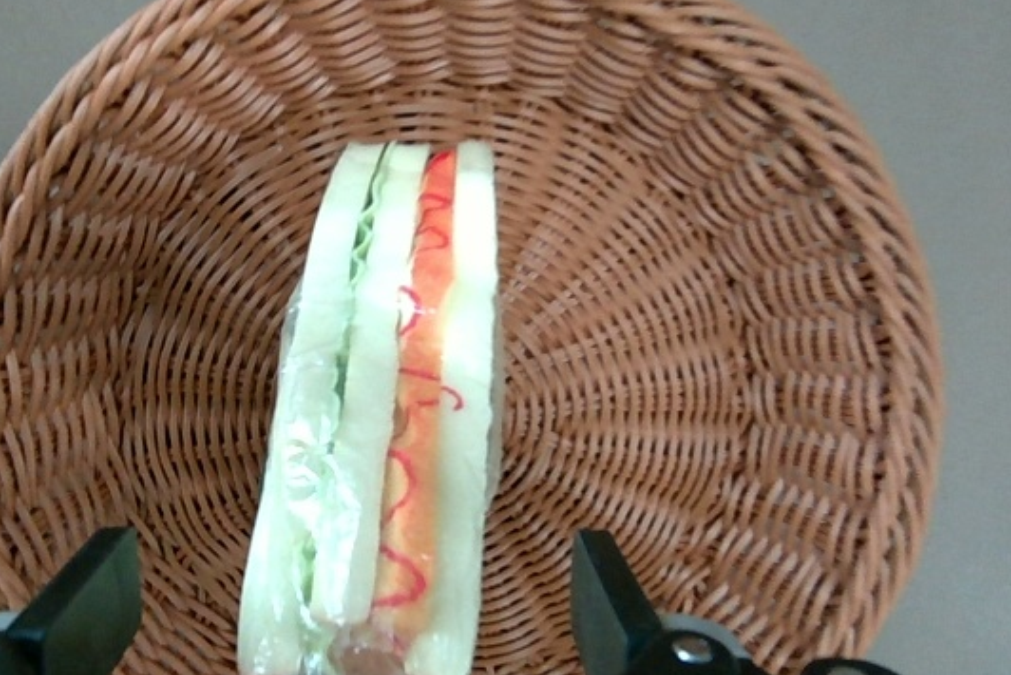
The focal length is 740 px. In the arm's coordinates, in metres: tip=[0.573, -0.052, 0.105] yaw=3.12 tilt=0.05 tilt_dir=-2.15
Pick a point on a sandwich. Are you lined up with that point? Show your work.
Sandwich: pixel (381, 449)
Going straight down, the gripper lands at: (361, 540)
Error right in the image ≈ 0.005 m
Error up in the image ≈ 0.020 m
Image right, in the arm's axes = (cos(yaw), sin(yaw)) = (cos(3.12), sin(3.12)) = (-1.000, 0.022)
Image up, in the arm's axes = (-sin(yaw), cos(yaw)) = (-0.022, -1.000)
Move = error right × image right + error up × image up = 0.005 × (-1.000, 0.022) + 0.020 × (-0.022, -1.000) = (-0.005, -0.020) m
Target = tip + move = (0.573, -0.052) + (-0.005, -0.020) = (0.568, -0.072) m
Length of the move = √((-0.005)² + (-0.020)²) = 0.021 m
Lined up (within 0.02 m)? 0.021 ≥ 0.02, so no
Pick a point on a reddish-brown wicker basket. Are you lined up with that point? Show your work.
Reddish-brown wicker basket: pixel (713, 259)
Going straight down, the gripper lands at: (361, 540)
Error right in the image ≈ 0.118 m
Error up in the image ≈ 0.056 m
Image right, in the arm's axes = (cos(yaw), sin(yaw)) = (cos(3.12), sin(3.12)) = (-1.000, 0.022)
Image up, in the arm's axes = (-sin(yaw), cos(yaw)) = (-0.022, -1.000)
Move = error right × image right + error up × image up = 0.118 × (-1.000, 0.022) + 0.056 × (-0.022, -1.000) = (-0.119, -0.053) m
Target = tip + move = (0.573, -0.052) + (-0.119, -0.053) = (0.454, -0.105) m
Length of the move = √((-0.119)² + (-0.053)²) = 0.130 m
Lined up (within 0.02 m)? 0.130 ≥ 0.02, so no
